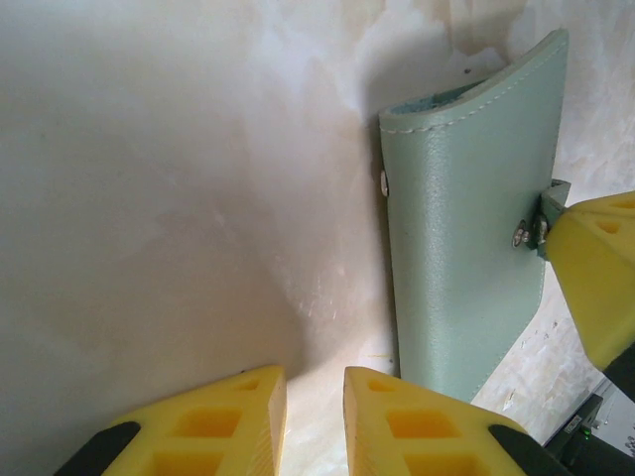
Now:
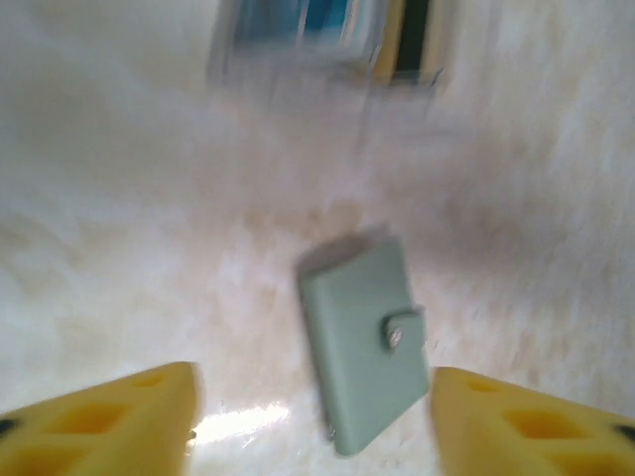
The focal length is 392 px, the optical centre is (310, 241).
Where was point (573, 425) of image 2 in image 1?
on the gripper
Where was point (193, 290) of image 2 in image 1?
[175, 101]
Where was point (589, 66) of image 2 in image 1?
out of view
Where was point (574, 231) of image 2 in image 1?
out of view
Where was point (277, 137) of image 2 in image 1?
out of view
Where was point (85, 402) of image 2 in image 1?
on the gripper
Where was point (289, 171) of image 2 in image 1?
out of view
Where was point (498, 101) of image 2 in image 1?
out of view
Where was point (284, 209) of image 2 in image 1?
out of view
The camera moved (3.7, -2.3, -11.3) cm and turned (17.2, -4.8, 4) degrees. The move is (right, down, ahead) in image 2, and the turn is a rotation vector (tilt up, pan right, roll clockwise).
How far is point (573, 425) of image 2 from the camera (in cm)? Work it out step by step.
In image 1: it moves with the camera, so can't triangulate
Depth ≈ 6.5 cm
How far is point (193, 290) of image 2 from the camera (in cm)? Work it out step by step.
In image 1: (175, 101)
Lens distortion: small
Without the rotation = (175, 101) rotated by (-17.2, 4.8, -4) degrees = (212, 234)
Shift in y = 234 - 290 = -56 px
Pixels from centre = 234 - 241 = -7 px
Depth = (focal length · move down - pixels from centre · move ahead) / shift = (392 · (-2.3) - (-7) · (-11.3)) / (-56) = (-901.6 - 79.1) / (-56) = -980.7 / (-56) = 17.5 cm
